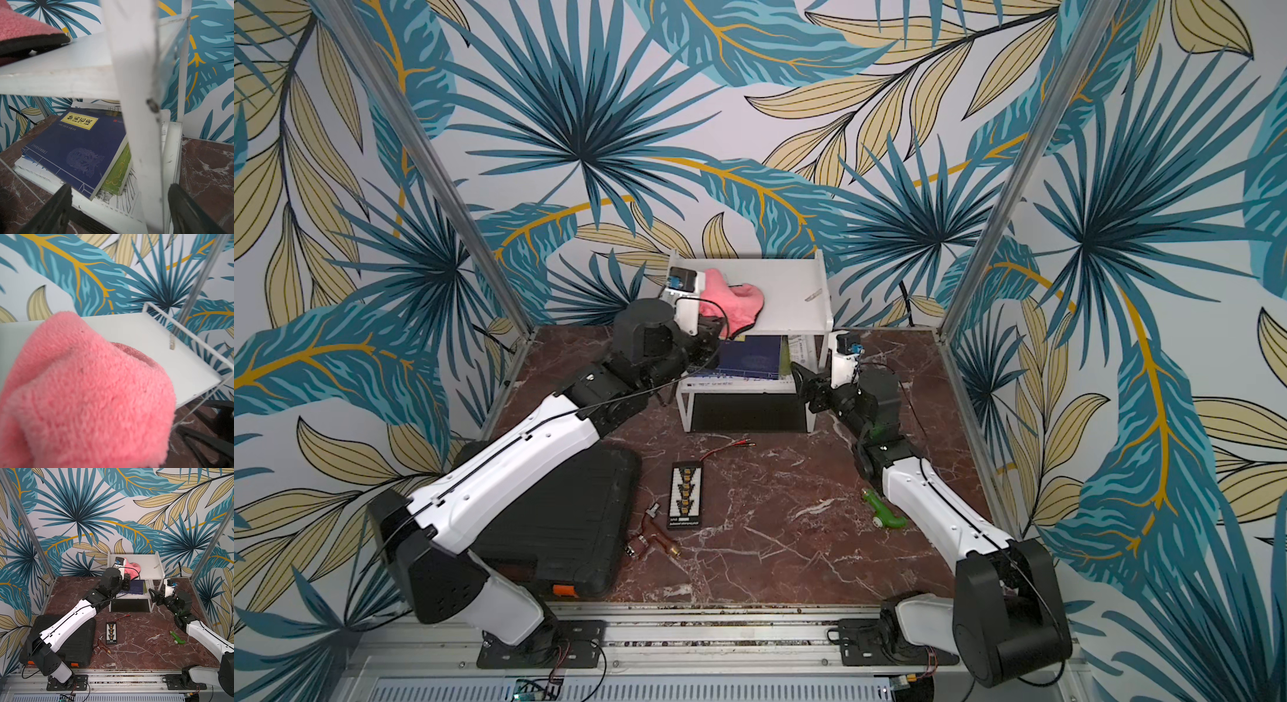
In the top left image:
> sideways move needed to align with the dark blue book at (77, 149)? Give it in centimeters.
Around 7.0 cm left.
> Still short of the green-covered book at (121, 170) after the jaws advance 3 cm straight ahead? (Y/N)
Y
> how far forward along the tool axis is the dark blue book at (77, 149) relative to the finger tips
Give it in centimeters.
10.6 cm ahead.
